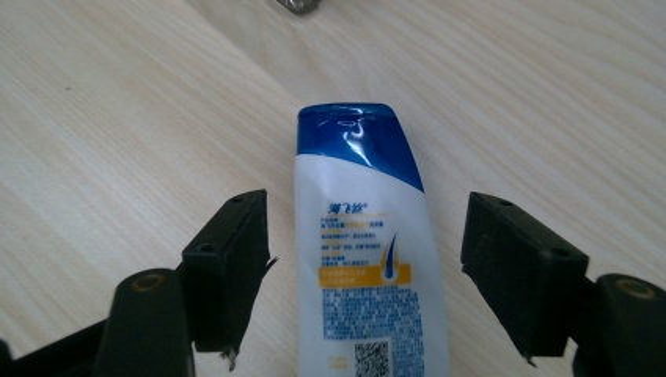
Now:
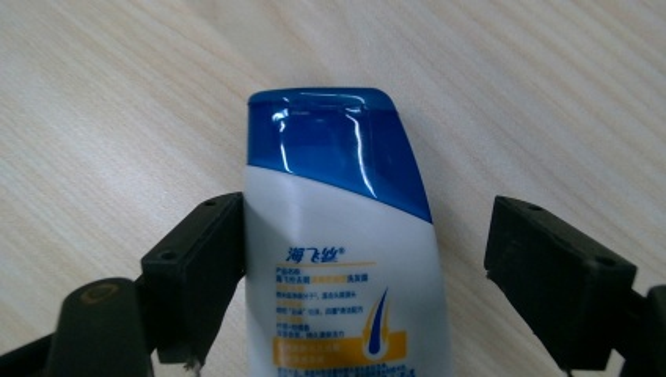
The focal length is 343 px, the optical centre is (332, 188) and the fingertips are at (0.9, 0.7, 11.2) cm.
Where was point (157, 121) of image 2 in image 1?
[223, 134]
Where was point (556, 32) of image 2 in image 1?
[502, 73]
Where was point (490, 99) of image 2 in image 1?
[460, 118]
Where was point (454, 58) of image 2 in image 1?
[433, 90]
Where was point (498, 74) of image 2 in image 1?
[464, 101]
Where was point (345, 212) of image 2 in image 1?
[366, 180]
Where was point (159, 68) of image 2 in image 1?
[225, 97]
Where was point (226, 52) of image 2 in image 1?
[274, 86]
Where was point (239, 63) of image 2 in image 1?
[283, 94]
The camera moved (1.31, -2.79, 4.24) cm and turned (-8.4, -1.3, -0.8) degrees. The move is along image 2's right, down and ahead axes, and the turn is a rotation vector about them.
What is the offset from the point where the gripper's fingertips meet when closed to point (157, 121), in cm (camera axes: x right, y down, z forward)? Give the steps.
Match in image 1: (223, 134)
Lens distortion: small
Corrected for the turn = (223, 134) rotated by (8.4, 1.3, 0.8) degrees = (229, 80)
Shift in x = 229 − 157 = 72 px
Pixels from centre = 229 − 332 = -103 px
Depth = (focal length × move right − pixels from centre × move ahead) ÷ shift = (343 × 1.31 − (-103) × 4.24) ÷ 72 = (449.33 − (-436.72)) ÷ 72 = 886.05 ÷ 72 = 12.3 cm
Right of the camera = (x − centre x) × depth ÷ focal length = (157 − 332) × 12.3 ÷ 343 = -6.3 cm
Down from the camera = (y − centre y) × depth ÷ focal length = (121 − 188) × 12.3 ÷ 343 = -2.4 cm
From the fingertips = (right, down, depth) − fingertips = (-6.3, -2.4, 12.3) − (0.9, 0.7, 11.2) = (-7.2, -3.1, 1.1) cm
Would the fingertips close on that exact spot? no
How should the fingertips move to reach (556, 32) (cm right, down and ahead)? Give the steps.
Match in image 1: (502, 73)
Lens distortion: small
Corrected for the turn = (502, 73) rotated by (8.4, 1.3, 0.8) degrees = (525, 15)
Shift in x = 525 − 556 = -31 px
Pixels from centre = 525 − 332 = 193 px
Depth = (focal length × move right − pixels from centre × move ahead) ÷ shift = (343 × 1.31 − 193 × 4.24) ÷ (-31) = (449.33 − 818.32) ÷ (-31) = -368.99 ÷ (-31) = 11.9 cm
Right of the camera ≈ 7.9 cm
Down from the camera ≈ -5.5 cm
From the fingertips = (right, down, depth) − fingertips = (7.9, -5.5, 11.9) − (0.9, 0.7, 11.2) = (7.0, -6.2, 0.7) cm
Would the fingertips close on that exact spot? no
